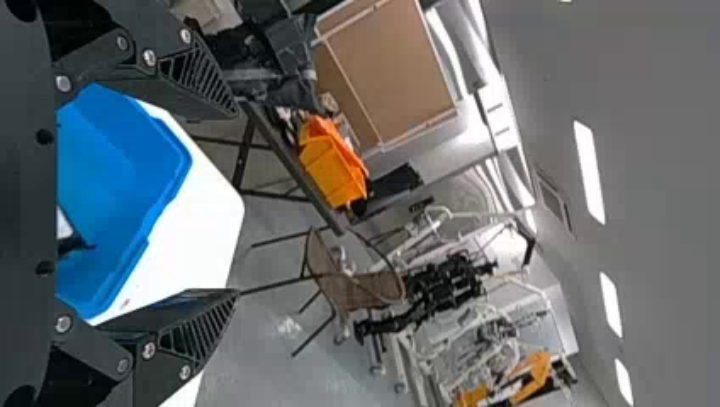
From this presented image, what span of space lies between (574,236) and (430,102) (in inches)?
110.88

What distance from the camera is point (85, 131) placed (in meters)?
0.486

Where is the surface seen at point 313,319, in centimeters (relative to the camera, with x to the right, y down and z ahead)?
(-37.4, 85.3, 266.4)

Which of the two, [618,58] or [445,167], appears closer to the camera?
[618,58]

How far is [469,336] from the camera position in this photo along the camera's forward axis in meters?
4.748

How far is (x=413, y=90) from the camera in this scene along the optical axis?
3783mm

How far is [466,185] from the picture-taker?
5570 millimetres

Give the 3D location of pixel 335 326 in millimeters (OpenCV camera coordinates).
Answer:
(-237, 995, 2938)

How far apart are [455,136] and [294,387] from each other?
443.5 cm

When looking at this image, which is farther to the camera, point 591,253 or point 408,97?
point 591,253

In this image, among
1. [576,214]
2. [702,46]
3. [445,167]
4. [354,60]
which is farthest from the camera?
[445,167]

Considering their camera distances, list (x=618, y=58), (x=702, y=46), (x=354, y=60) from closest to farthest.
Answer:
(x=702, y=46), (x=618, y=58), (x=354, y=60)

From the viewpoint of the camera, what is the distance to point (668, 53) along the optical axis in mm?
2325

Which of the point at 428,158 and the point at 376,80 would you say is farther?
the point at 428,158

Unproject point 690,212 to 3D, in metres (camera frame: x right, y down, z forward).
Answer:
(2.474, 0.082, 2.779)

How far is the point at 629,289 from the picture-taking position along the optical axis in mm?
4199

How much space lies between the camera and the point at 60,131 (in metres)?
0.451

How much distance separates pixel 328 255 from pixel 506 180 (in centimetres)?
412.8

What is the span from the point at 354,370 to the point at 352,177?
1.987 metres

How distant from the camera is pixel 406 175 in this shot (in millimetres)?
5571

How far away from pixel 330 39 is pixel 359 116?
0.799 m

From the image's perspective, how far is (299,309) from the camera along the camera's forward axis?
253.0 centimetres

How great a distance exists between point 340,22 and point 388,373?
3.316 meters
